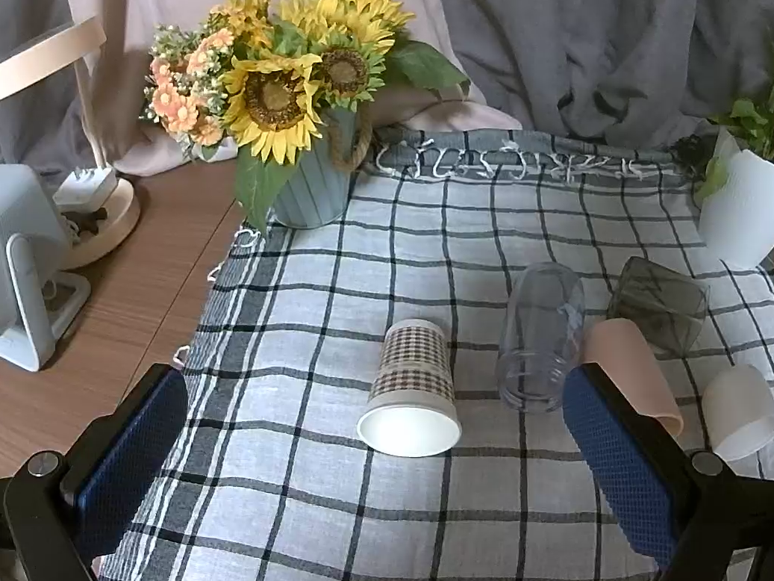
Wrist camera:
A pointer held at the pink cup @ (613, 344) should indicate the white cup @ (410, 419). Which way in the image does it aim horizontally, left or right?
left
Poking the white cup @ (410, 419) so it drifts toward the pink cup @ (613, 344): left or right side, as the camera sees it?
left
